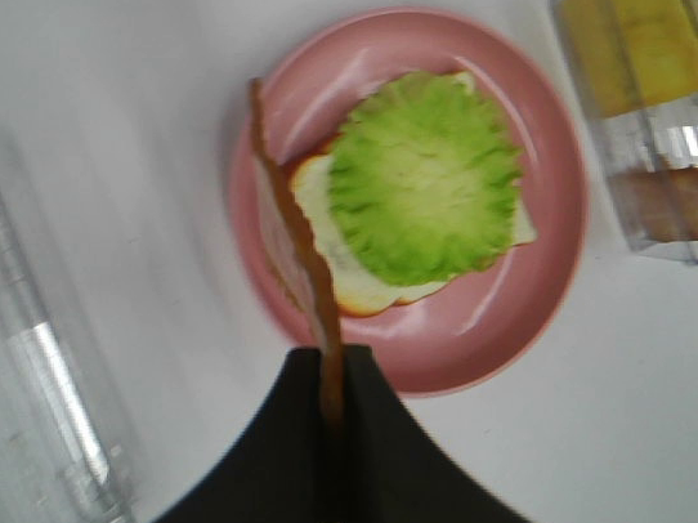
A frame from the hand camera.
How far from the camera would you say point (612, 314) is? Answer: 0.416 meters.
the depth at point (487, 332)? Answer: 0.375 meters.
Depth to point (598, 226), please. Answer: 0.411 meters.
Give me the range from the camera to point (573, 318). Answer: 0.407 meters.
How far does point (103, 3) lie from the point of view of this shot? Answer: 0.318 meters.
